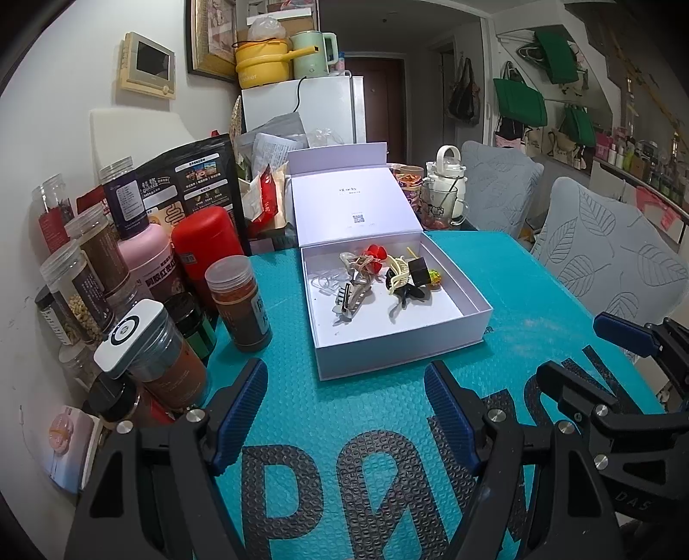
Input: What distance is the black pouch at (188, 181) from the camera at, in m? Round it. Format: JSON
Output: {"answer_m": 0.37}
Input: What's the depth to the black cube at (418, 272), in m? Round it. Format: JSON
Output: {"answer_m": 0.37}
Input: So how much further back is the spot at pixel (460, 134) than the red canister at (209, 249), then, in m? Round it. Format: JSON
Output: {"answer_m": 1.66}
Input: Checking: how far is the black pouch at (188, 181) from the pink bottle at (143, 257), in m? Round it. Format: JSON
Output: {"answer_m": 0.16}
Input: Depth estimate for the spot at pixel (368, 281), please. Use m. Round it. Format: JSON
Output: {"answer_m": 0.42}
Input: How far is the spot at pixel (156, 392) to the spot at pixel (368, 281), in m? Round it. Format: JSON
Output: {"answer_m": 0.34}
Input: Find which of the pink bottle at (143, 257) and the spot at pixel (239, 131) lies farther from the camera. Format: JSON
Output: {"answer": "spot at pixel (239, 131)"}
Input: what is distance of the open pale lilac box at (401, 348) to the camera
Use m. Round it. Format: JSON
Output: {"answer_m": 0.29}
